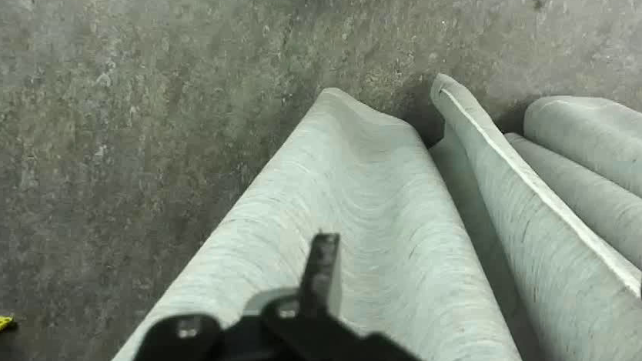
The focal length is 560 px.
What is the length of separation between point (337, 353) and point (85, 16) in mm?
1516

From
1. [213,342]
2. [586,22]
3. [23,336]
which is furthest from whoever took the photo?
[23,336]

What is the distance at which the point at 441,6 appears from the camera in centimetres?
131.2

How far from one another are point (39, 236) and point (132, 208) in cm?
26.4

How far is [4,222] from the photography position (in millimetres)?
1575

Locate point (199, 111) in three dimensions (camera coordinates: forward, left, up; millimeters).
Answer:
(1440, 296, 172)

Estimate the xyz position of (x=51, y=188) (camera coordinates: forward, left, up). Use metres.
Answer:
(1.536, 0.687, -0.022)

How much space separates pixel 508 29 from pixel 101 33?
0.98 m

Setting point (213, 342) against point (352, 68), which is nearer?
point (213, 342)

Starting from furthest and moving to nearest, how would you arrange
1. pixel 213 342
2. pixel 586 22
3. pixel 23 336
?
pixel 23 336 → pixel 586 22 → pixel 213 342

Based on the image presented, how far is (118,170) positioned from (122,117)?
13.6 centimetres

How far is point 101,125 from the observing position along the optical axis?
4.869ft

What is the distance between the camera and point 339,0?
1.34 m

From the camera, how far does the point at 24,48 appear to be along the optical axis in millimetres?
1474

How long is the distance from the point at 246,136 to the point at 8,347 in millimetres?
897

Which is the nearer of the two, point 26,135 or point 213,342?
point 213,342

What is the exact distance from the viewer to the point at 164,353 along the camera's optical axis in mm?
104

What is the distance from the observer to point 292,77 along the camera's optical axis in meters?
1.39

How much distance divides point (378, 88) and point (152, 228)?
684 mm

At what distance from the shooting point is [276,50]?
1.39 m

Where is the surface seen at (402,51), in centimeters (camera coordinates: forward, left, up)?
(134.4, -19.8, 31.1)

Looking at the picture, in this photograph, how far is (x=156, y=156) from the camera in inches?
58.18

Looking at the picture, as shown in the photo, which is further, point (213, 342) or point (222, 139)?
point (222, 139)
